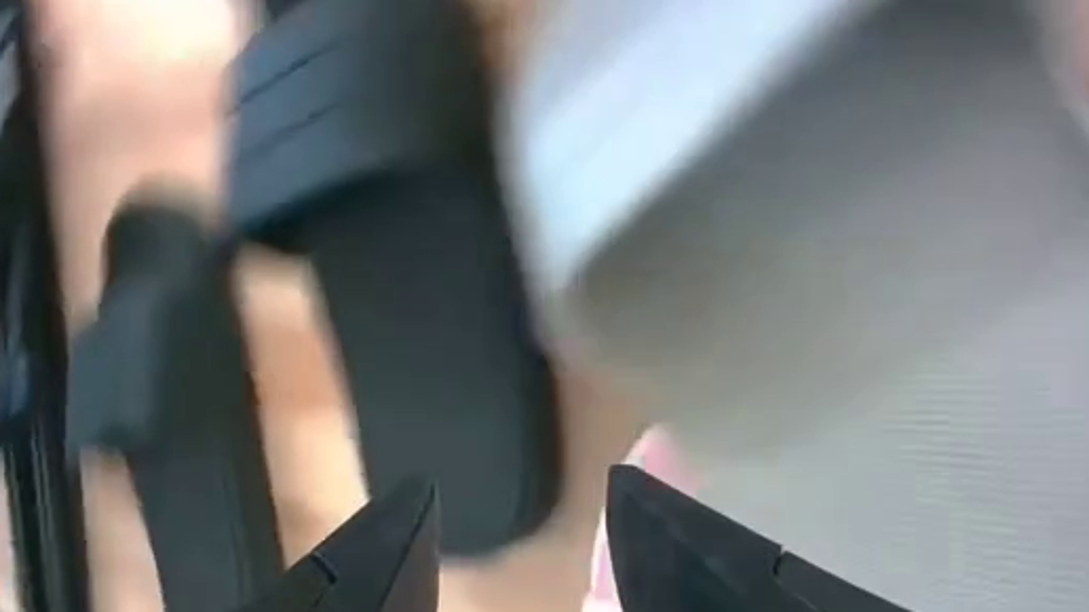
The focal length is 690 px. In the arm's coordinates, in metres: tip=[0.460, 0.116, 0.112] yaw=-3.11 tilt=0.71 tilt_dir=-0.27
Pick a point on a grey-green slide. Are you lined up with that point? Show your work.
Grey-green slide: pixel (857, 254)
Going straight down, the gripper lands at: (672, 439)
Error right in the picture: about 0.032 m
Error up in the picture: about 0.039 m
Picture right, in the arm's axes = (cos(yaw), sin(yaw)) = (cos(-3.11), sin(-3.11)) = (-1.000, -0.032)
Picture up, in the arm's axes = (-sin(yaw), cos(yaw)) = (0.032, -1.000)
Move = error right * picture right + error up * picture up = 0.032 * (-1.000, -0.032) + 0.039 * (0.032, -1.000) = (-0.031, -0.040) m
New position = tip + move = (0.460, 0.116) + (-0.031, -0.040) = (0.429, 0.076) m
Distance to move = sqrt((-0.031)^2 + (-0.040)^2) = 0.051 m
Lined up (within 0.02 m)? 0.051 >= 0.02, so no
